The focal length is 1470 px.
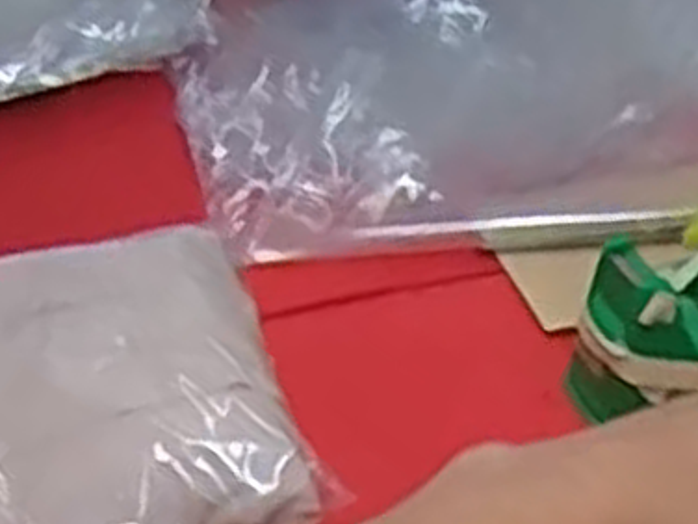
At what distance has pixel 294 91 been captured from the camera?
804 mm

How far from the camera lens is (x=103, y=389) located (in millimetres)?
584

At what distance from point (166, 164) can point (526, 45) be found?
0.23 meters

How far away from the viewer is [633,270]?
58.5 cm

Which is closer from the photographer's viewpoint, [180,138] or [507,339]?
[507,339]

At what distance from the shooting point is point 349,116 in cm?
80.0

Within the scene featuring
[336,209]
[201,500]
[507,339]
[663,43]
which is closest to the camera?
[201,500]

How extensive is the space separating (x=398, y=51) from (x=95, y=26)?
0.17 meters

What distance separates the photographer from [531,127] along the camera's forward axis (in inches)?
31.07

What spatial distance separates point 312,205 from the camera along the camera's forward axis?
29.64 inches

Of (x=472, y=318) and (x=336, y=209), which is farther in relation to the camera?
(x=336, y=209)

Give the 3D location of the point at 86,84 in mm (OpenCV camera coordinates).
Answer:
(-146, -98, 810)

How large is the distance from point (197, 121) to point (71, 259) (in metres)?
0.15

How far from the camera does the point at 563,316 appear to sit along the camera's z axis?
66.7cm

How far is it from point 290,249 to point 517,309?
0.12 metres

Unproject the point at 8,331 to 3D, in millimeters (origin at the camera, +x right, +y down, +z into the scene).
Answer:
(-146, 30, 620)

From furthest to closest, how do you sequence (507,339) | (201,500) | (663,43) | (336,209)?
(663,43) > (336,209) > (507,339) > (201,500)

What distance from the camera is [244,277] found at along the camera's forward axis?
0.69 m

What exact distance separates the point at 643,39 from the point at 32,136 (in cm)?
34.7

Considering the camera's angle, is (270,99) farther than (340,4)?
No

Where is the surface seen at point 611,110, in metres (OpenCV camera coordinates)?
(0.141, -0.081, 0.799)

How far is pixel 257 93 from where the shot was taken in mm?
801

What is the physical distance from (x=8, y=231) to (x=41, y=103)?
0.330 feet
